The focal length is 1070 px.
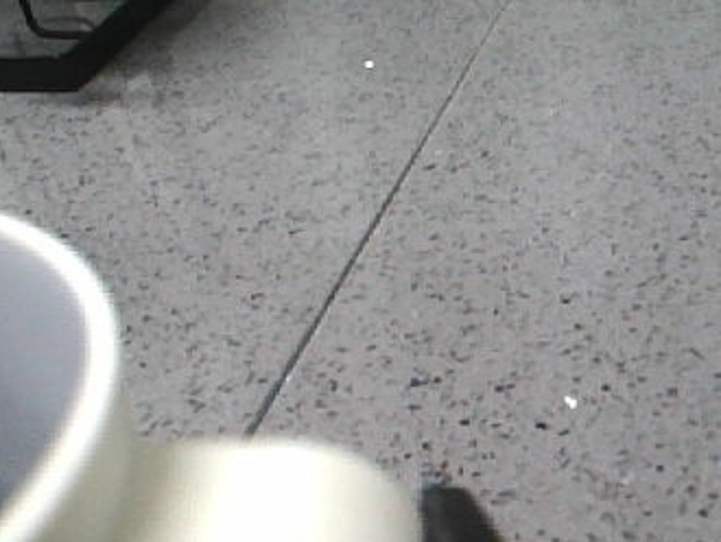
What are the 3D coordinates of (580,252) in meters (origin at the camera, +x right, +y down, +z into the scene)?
(0.053, -0.005, 0.261)

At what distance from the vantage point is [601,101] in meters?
0.33

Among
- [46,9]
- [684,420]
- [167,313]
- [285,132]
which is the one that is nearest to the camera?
[684,420]

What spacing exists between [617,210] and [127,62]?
0.692 ft

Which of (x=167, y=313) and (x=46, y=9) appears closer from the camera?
(x=167, y=313)

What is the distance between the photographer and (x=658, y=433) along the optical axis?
0.677 feet

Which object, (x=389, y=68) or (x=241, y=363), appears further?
(x=389, y=68)

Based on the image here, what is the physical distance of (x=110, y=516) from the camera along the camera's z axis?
0.275 feet

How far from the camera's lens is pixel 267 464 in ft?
0.31

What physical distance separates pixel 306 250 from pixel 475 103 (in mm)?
88

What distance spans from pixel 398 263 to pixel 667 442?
0.09 metres

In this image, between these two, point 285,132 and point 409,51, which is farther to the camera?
point 409,51

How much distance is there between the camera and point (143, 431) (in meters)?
0.23

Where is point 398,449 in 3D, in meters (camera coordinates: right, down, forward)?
(0.008, 0.035, 0.213)

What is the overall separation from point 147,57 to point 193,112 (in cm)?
5.7

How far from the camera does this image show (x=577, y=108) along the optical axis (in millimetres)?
323

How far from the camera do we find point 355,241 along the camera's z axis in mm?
279

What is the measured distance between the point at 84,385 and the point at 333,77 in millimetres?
285

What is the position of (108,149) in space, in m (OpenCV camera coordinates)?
(-0.080, -0.039, 0.345)

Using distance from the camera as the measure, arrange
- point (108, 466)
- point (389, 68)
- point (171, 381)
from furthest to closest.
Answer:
1. point (389, 68)
2. point (171, 381)
3. point (108, 466)

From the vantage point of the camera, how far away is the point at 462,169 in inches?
11.91

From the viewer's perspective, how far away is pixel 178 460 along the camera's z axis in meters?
0.09

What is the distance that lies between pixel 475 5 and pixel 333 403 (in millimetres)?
222
